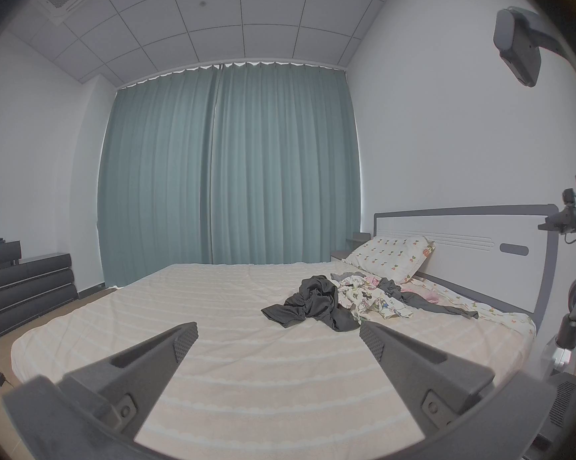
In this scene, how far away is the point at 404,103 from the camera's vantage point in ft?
3.466

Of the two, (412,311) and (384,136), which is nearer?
(412,311)

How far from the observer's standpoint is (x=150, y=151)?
1.573 meters

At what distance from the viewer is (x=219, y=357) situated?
0.372 meters

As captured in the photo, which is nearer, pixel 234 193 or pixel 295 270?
pixel 295 270

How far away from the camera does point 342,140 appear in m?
1.882

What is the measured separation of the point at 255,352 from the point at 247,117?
2114 millimetres

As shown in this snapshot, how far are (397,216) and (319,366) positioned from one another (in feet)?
4.325

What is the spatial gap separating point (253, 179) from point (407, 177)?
1421 mm

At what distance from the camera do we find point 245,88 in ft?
5.602

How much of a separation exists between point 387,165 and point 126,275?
10.370 ft

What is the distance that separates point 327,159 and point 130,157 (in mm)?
2377

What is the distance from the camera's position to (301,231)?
1828mm

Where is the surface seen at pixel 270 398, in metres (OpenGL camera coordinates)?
(-0.031, -0.351, -0.263)

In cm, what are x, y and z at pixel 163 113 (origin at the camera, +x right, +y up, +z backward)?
(-150.7, 147.6, -157.1)

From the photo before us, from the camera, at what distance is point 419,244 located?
0.949m

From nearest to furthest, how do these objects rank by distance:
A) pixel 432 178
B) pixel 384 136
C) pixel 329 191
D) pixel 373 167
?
pixel 432 178 < pixel 384 136 < pixel 373 167 < pixel 329 191

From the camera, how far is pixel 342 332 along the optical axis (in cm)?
50.3

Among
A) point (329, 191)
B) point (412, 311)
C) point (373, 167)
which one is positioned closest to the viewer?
point (412, 311)

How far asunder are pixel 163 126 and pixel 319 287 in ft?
7.781

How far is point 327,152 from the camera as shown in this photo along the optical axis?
73.39 inches

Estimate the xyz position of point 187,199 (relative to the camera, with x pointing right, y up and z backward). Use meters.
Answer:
(-1.080, 0.341, -1.666)
